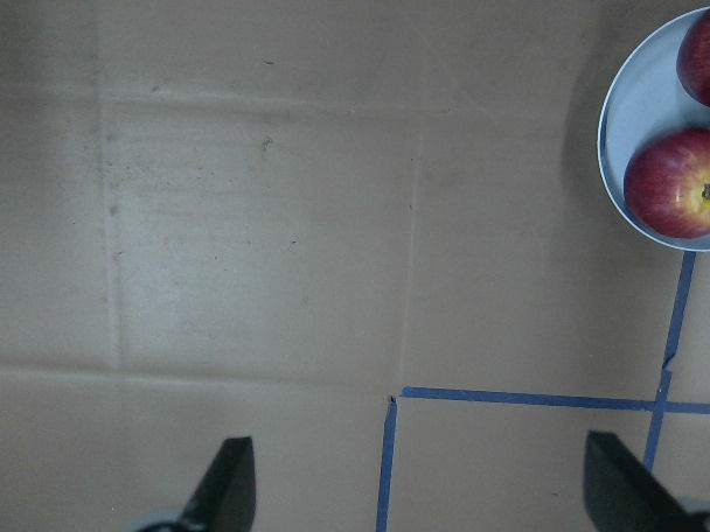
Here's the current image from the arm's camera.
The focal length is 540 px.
- To extend this photo's scene beyond the apple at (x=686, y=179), continuing away from the gripper, should I add canvas on the left or right edge?
- right
- If this photo were flipped top-to-bottom, on which side of centre would the plate at (x=647, y=103) be: right or left?
- right
- Should a hand pushing the apple toward the gripper rest on its left side, camera's view?
- no
